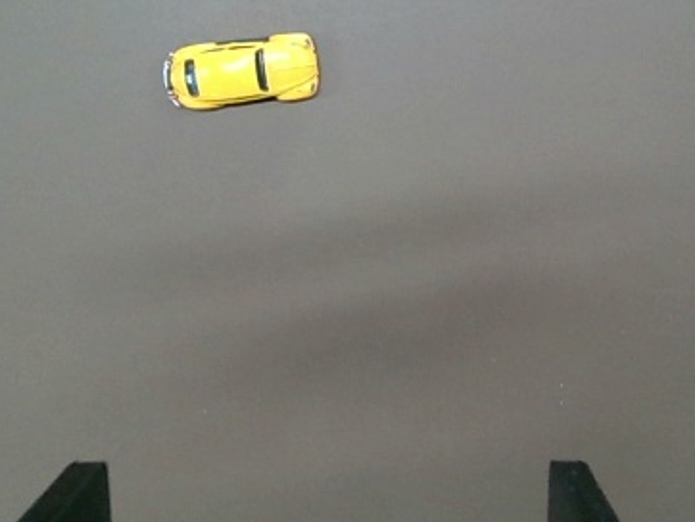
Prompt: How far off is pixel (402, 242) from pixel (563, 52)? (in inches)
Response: 7.4 inches

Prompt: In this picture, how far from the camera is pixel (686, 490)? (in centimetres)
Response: 63.8 centimetres

